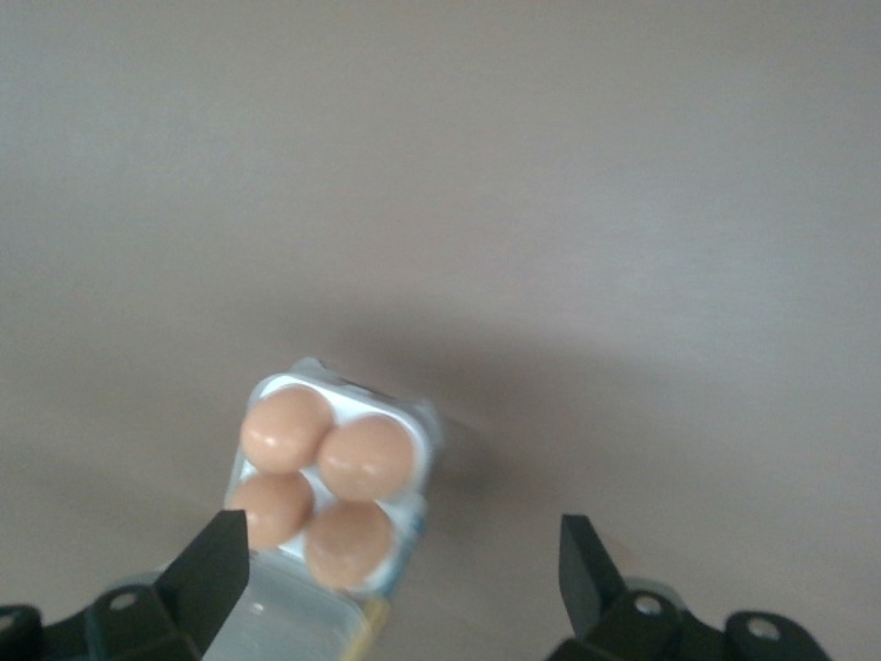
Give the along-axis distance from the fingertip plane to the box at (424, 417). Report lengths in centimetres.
12.1 cm

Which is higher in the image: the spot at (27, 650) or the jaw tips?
the jaw tips

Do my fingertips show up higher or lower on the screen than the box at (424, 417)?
lower

